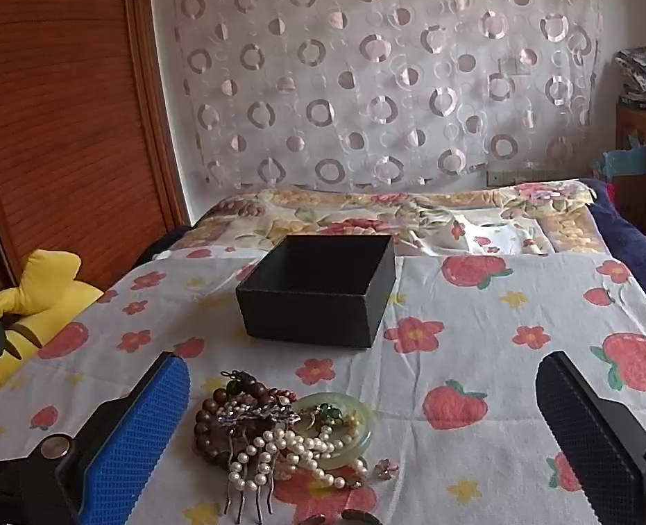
[INFO] more distant: the surface at (429, 137) or the metal hair comb near (260, 423): surface at (429, 137)
[INFO] depth of the strawberry sheet near (504, 360) (millimetres): 331
[INFO] camera range to the surface at (592, 432) (millimetres): 70
